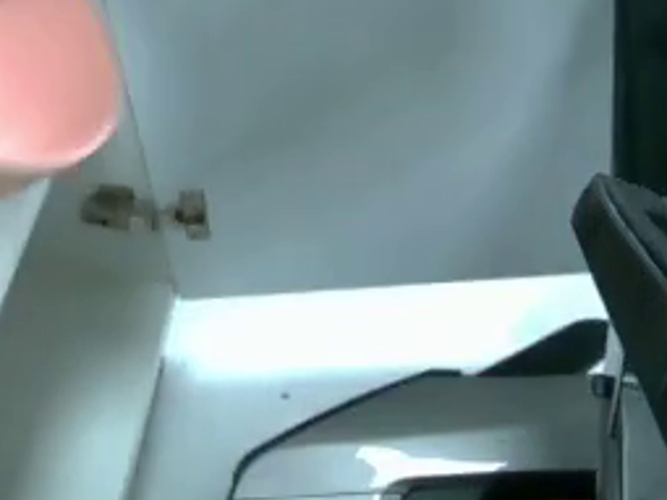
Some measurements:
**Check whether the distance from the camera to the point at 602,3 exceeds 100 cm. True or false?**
false

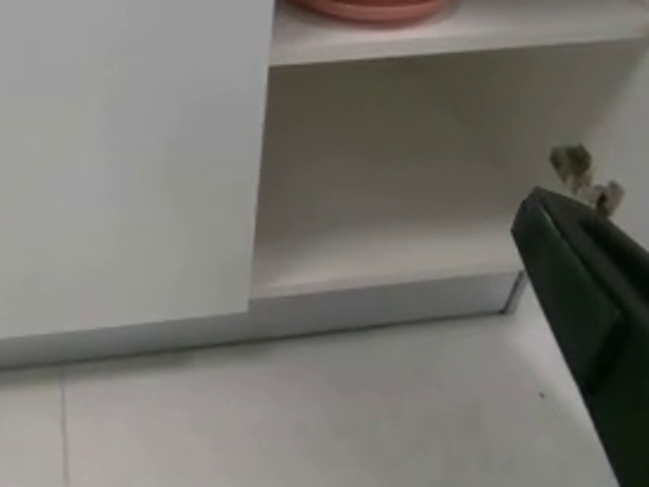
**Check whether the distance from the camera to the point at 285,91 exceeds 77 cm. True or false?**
true

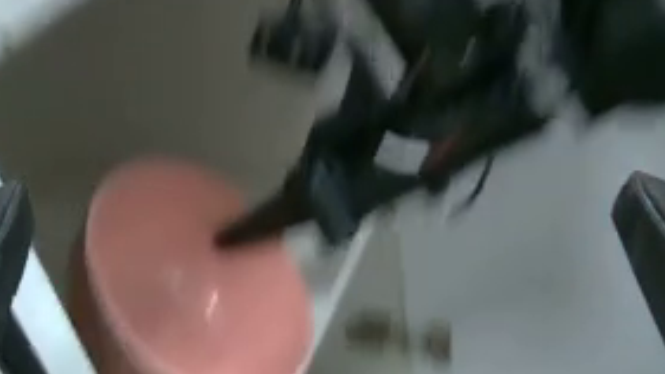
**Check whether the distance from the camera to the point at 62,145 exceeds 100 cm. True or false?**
false

